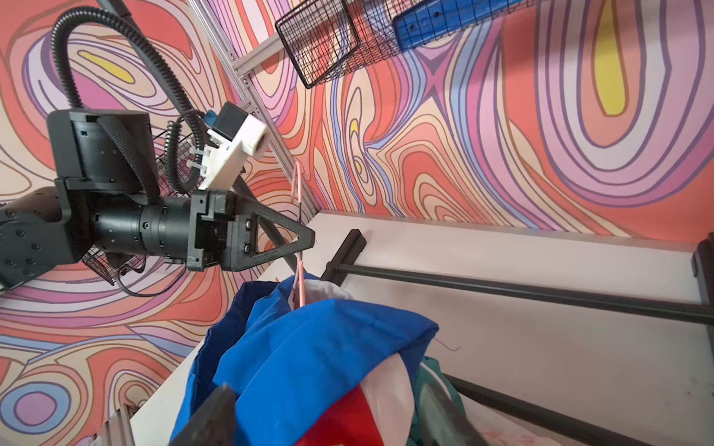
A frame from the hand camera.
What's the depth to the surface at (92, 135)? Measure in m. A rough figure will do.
0.22 m.
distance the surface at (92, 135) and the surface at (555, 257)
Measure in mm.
619 mm.
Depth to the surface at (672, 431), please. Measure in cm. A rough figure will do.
31 cm.
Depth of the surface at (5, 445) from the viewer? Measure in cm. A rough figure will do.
32 cm.
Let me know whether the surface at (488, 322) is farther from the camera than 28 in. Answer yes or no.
No.
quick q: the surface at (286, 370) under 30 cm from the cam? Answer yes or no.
Yes.
